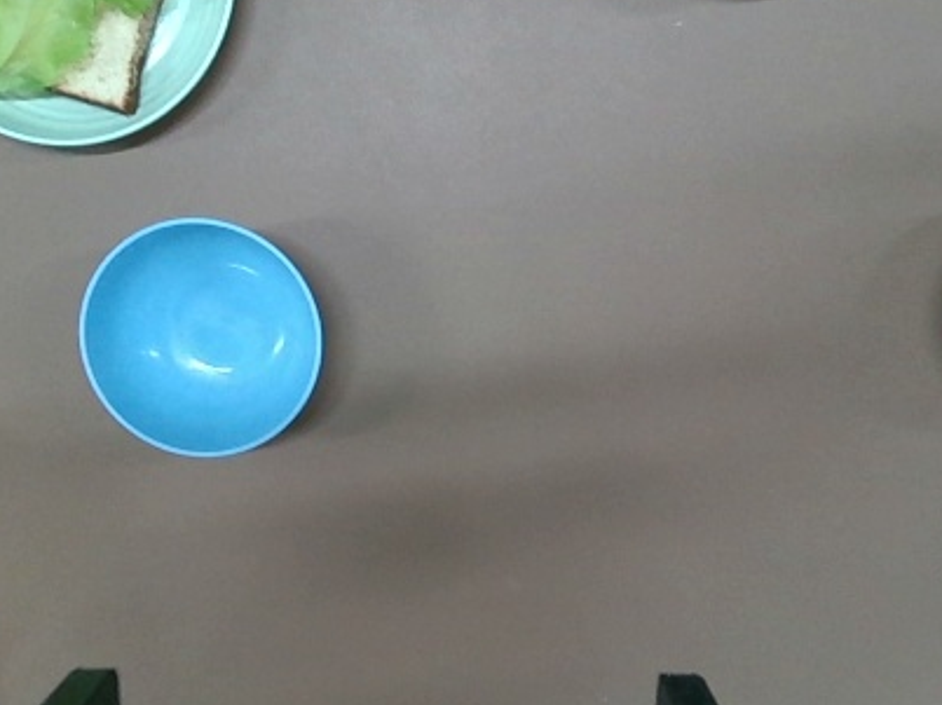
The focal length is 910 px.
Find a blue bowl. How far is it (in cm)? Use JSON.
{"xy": [200, 329], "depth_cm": 54.4}
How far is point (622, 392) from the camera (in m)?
0.565
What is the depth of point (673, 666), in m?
0.595
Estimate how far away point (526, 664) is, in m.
0.595
